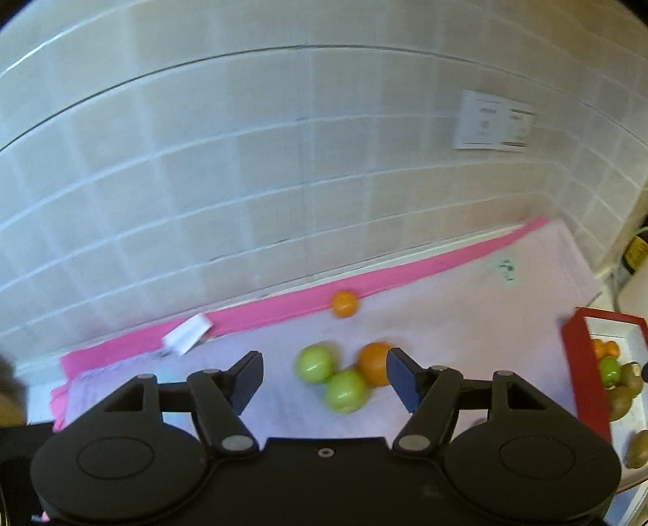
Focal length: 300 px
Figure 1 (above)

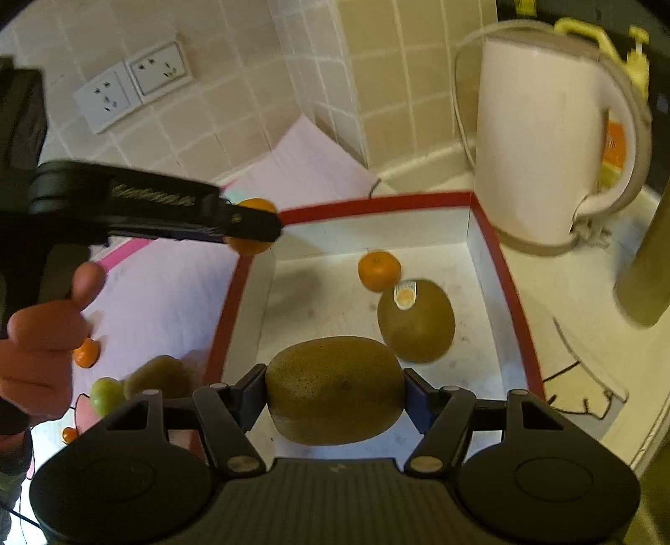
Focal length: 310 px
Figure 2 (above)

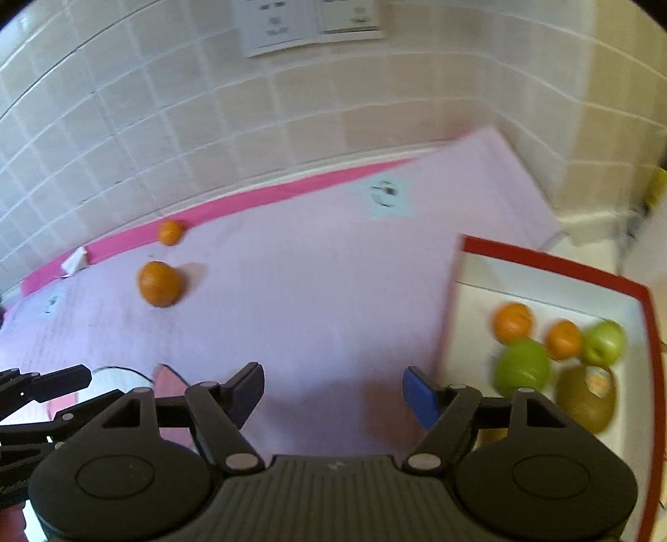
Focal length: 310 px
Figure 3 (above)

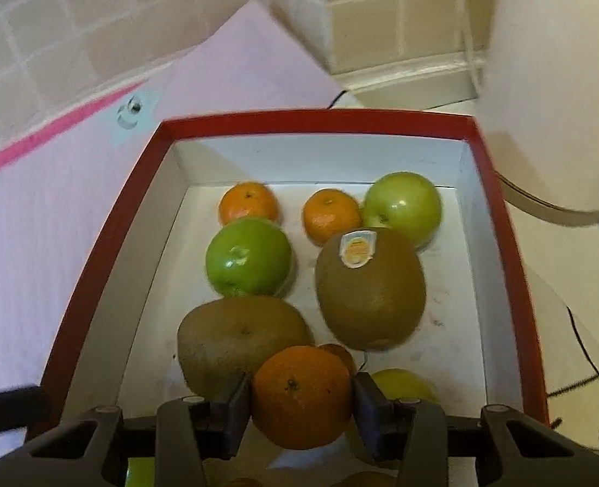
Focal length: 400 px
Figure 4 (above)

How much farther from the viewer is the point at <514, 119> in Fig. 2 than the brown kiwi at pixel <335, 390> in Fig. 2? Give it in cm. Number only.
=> 11.5
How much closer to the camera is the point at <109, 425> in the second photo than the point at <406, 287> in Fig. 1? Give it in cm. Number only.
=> 38.5
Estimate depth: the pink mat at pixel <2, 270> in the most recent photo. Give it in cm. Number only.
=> 29.6
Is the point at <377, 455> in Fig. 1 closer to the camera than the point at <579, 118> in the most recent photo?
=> Yes
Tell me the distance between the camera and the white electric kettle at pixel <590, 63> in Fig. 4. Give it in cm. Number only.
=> 19.6
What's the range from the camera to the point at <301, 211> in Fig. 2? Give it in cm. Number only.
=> 29.4
